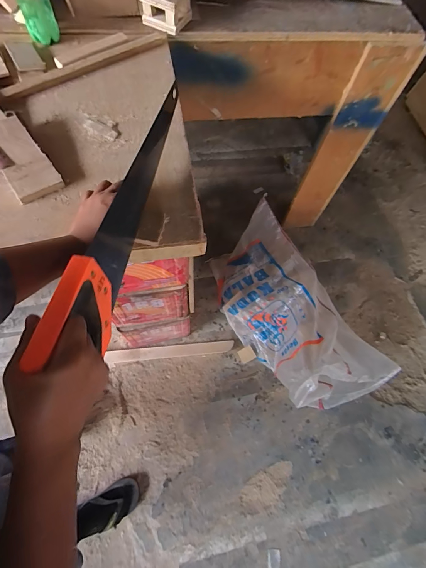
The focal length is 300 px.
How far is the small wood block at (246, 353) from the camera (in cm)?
114.8
